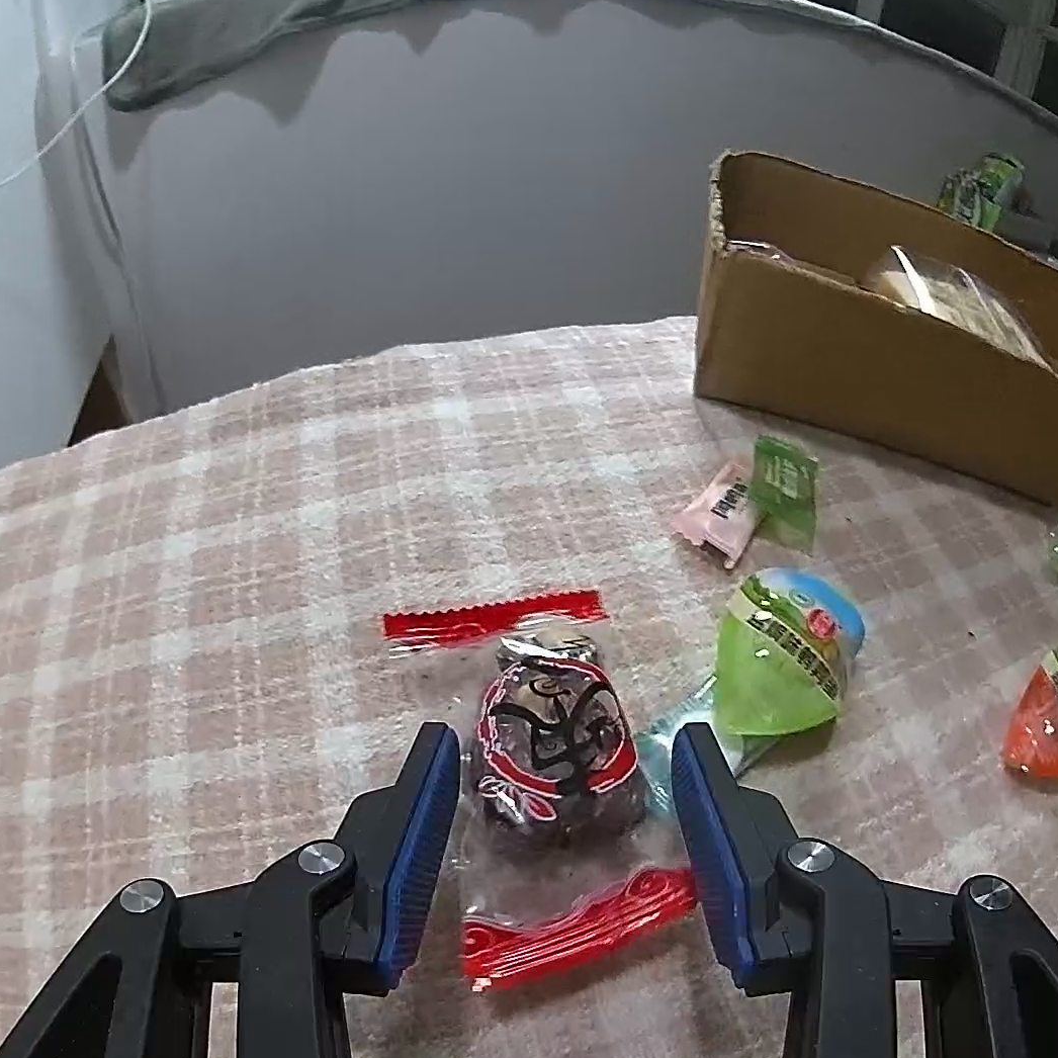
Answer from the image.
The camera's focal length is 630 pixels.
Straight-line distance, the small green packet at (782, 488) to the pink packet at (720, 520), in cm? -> approximately 2.6 cm
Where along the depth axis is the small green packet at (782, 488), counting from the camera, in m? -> approximately 0.190 m
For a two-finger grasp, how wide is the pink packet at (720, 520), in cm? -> approximately 2.1 cm
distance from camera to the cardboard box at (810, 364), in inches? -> approximately 7.8 in
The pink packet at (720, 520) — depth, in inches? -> approximately 7.2 in
